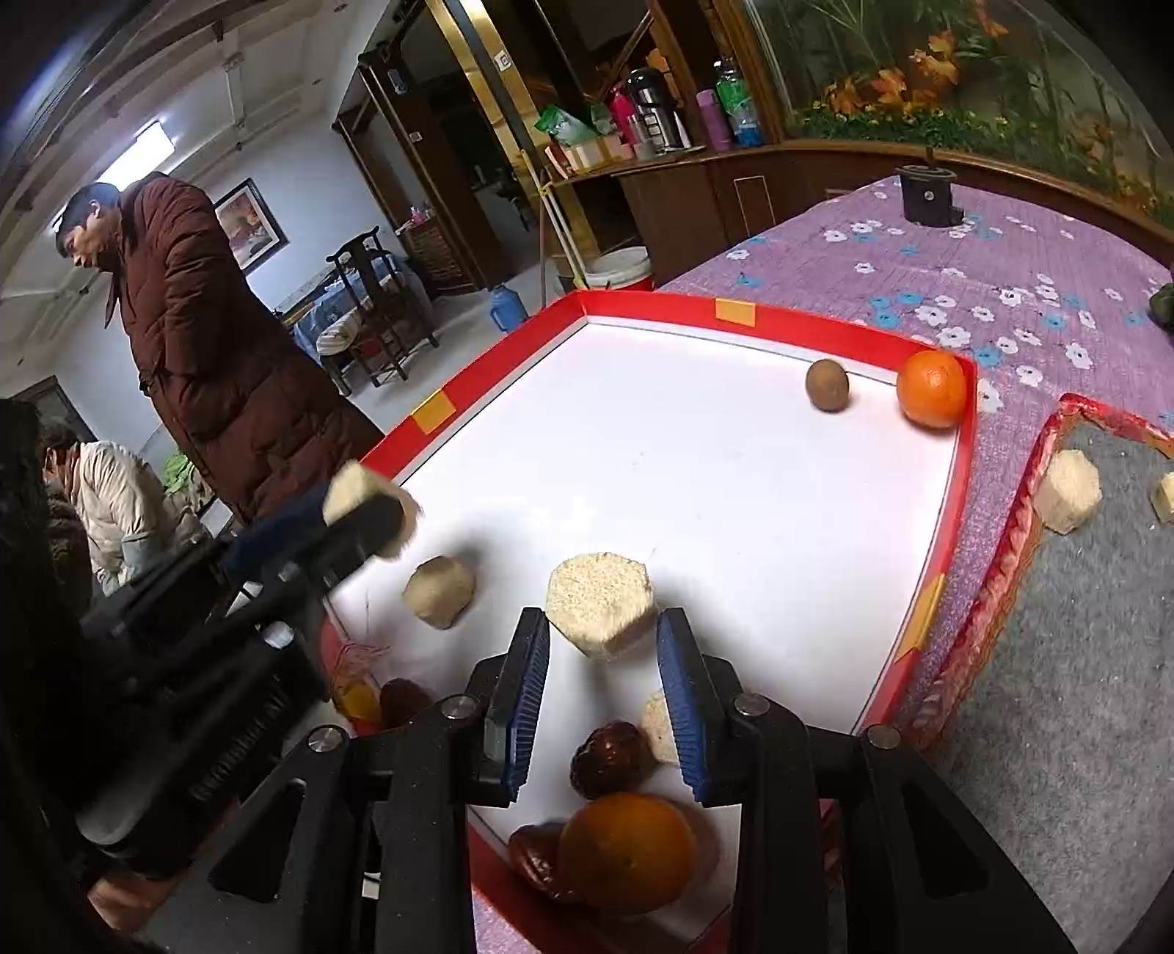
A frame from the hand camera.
From the brown coat @ (258, 419) to the beige crumbly chunk @ (601, 604) it is eighty-six centimetres.
The physical width of the beige crumbly chunk @ (601, 604) comes out to three centimetres.
